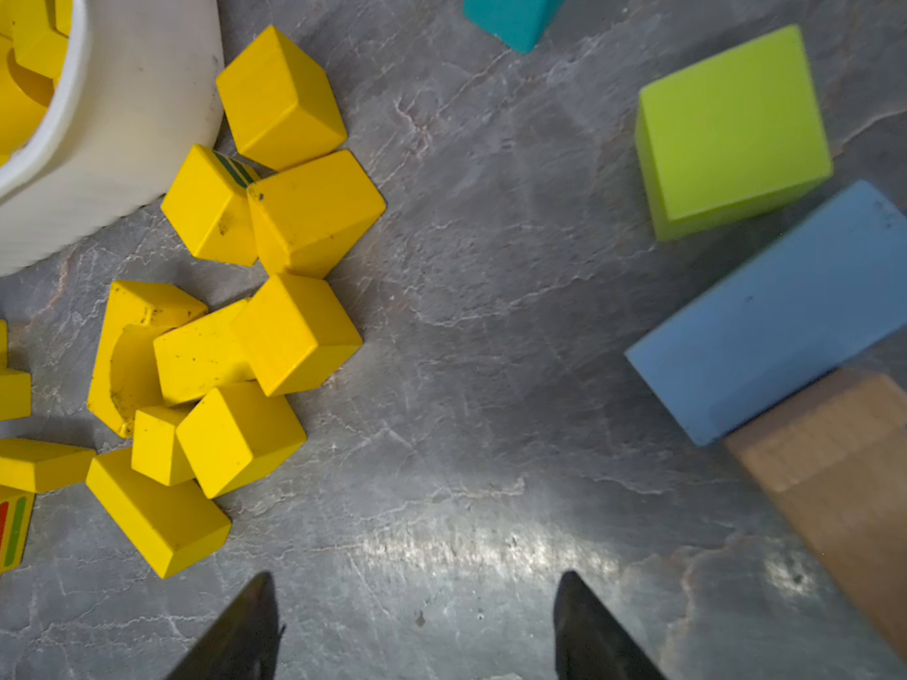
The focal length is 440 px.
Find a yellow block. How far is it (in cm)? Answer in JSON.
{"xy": [169, 520], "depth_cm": 18.6}
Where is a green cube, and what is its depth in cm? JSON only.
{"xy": [733, 152], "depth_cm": 9.5}
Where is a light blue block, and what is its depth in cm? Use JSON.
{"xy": [855, 272], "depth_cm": 9.8}
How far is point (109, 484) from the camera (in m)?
0.193
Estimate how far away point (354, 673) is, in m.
0.177
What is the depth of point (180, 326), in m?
0.193
